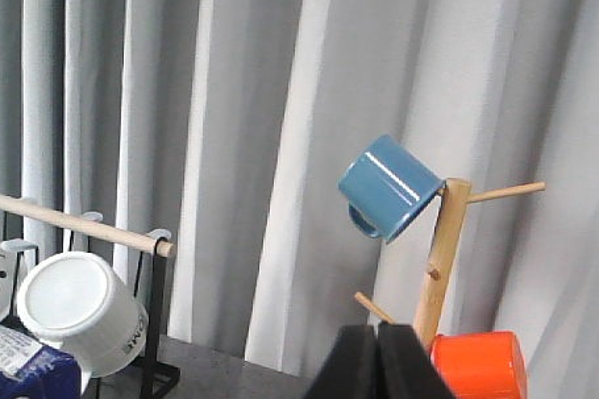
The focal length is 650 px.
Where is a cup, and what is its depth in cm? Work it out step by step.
Pixel: (387, 187)
Edges: (351, 163), (415, 216)
Size in the image = √((415 - 351)² + (216 - 163)²) = 83 px
Actual size ≈ 7.1 cm
Distance = focal length × actual size / size in the image = 650 × 7.1 / 83 = 55.6 cm
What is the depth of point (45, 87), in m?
0.732
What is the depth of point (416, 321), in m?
0.573
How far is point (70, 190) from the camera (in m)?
0.750
